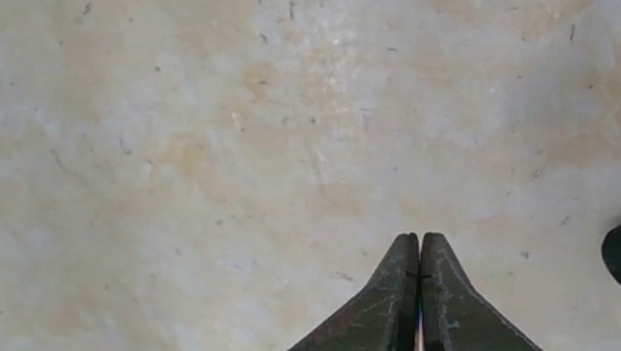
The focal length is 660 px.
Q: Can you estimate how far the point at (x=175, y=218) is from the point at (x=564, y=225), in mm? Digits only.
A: 153
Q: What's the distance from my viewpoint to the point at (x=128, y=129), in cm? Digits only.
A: 26.7
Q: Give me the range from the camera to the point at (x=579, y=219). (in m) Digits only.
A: 0.187
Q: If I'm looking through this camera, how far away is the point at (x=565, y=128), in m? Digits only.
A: 0.178
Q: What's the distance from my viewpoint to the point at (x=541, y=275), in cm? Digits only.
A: 20.2
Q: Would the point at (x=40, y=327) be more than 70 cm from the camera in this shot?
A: No.
